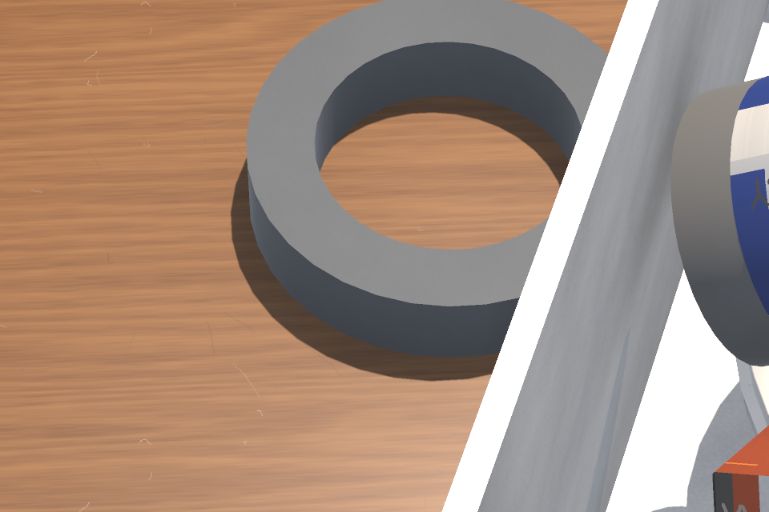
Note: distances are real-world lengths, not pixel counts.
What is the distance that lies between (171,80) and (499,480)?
353 mm

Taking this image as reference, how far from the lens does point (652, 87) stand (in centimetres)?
55.7

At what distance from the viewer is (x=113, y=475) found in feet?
2.365

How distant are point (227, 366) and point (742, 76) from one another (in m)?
0.178

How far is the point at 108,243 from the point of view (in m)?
0.768

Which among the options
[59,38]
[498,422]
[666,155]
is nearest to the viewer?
[498,422]

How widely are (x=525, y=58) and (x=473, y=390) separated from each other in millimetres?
104

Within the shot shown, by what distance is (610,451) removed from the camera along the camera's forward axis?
0.679m

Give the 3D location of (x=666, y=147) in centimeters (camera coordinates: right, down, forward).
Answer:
(6.4, -2.5, 61.8)

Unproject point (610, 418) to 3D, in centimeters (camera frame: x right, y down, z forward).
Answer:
(5.5, 4.0, 65.6)

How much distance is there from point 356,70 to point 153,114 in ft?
0.212

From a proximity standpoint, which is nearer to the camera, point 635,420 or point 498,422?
point 498,422

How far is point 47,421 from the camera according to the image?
2.399ft

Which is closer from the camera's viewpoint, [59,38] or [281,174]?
[281,174]

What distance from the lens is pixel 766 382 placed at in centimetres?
69.4

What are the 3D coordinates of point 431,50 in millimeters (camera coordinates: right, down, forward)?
(14, -60, 785)

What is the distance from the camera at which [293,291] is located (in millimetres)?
754

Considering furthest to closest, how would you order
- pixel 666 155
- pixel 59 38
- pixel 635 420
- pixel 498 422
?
1. pixel 59 38
2. pixel 635 420
3. pixel 666 155
4. pixel 498 422

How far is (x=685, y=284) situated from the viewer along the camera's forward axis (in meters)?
0.756

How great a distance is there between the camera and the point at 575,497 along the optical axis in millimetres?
619

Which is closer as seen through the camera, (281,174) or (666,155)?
(666,155)

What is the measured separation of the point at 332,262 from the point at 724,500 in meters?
0.217

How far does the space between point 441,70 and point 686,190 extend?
0.667 feet
